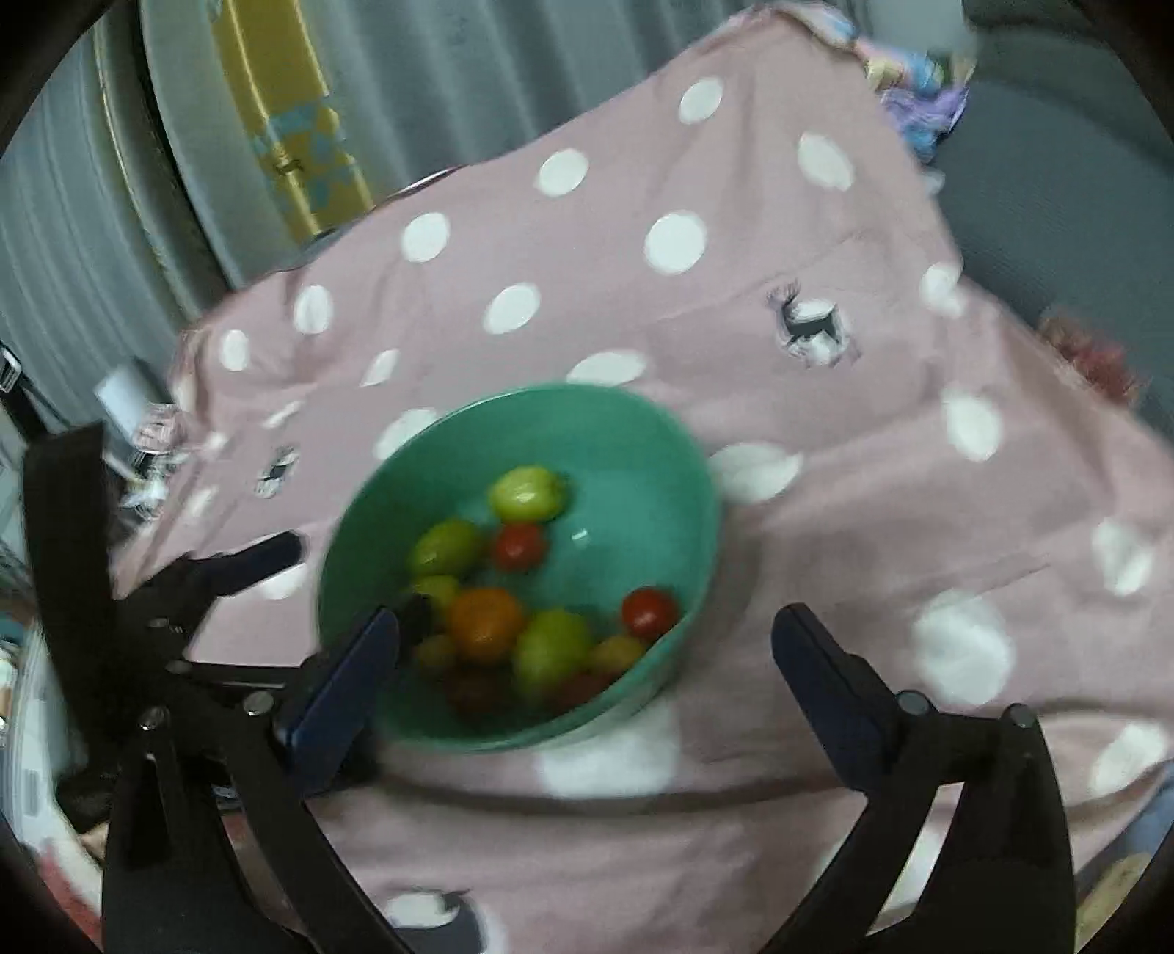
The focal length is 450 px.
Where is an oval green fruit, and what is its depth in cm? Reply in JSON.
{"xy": [527, 494], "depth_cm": 27.7}
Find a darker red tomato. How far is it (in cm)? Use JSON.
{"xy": [650, 610], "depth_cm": 20.8}
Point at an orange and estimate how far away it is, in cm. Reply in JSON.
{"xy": [486, 617], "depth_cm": 21.6}
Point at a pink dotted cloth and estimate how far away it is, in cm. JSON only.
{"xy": [915, 472], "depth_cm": 24.9}
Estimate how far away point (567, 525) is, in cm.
28.6
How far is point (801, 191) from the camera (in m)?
0.341
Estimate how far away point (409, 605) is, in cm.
14.4
